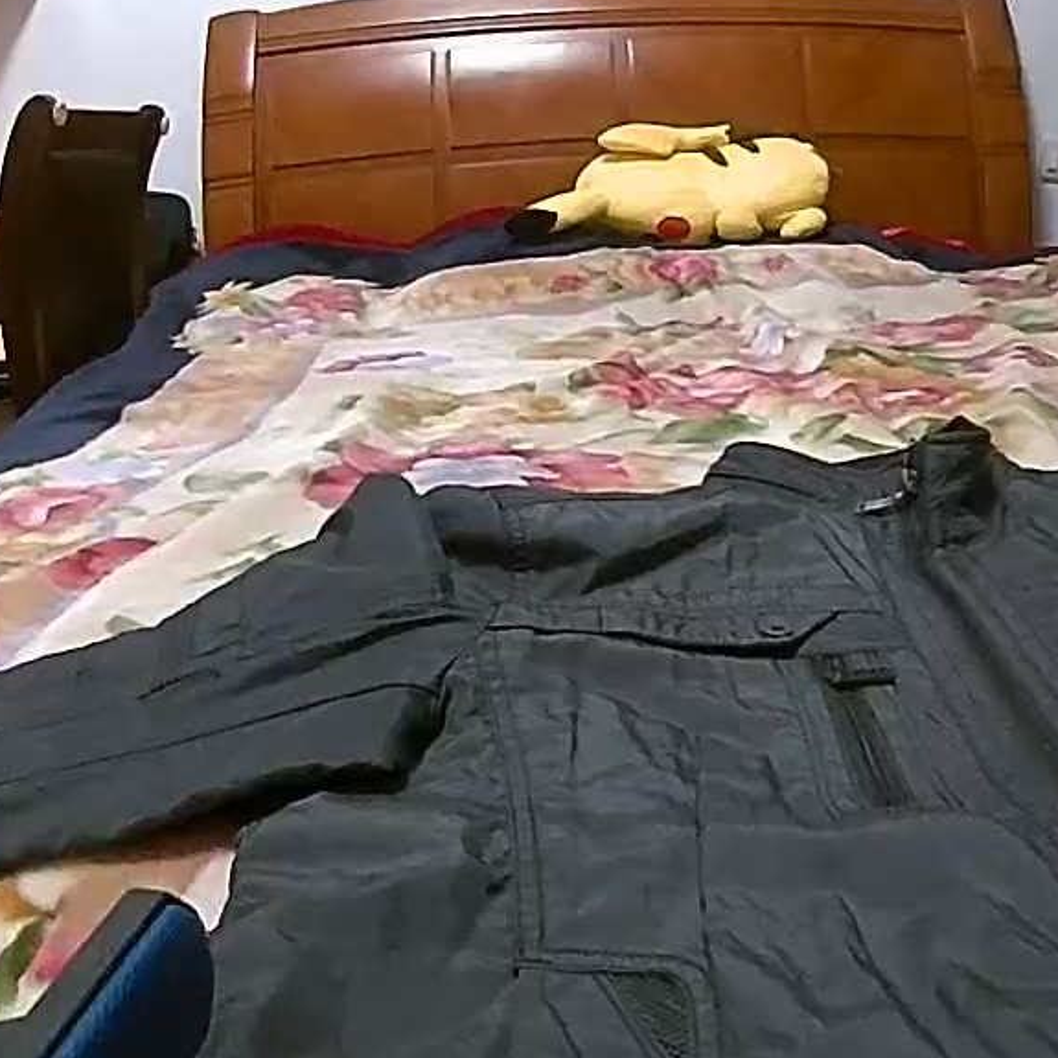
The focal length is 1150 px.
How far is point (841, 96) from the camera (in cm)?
166.5
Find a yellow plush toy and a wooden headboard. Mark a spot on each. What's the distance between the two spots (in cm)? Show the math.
Yellow plush toy: pixel (694, 186), depth ≈ 151.2 cm
Wooden headboard: pixel (621, 91), depth ≈ 163.4 cm
Difference across the image ≈ 23.5 cm
Depth difference = 163.4 − 151.2 = 12.2 cm
Straight-line distance = √(difference across the image² + depth difference²) = √(23.5² + 12.2²) = 26.5 cm
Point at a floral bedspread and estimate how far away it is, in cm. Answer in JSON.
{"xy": [529, 385], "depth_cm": 90.8}
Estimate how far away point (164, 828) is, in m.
0.317
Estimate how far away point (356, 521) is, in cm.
46.5
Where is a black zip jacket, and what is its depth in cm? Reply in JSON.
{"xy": [897, 827], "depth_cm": 29.4}
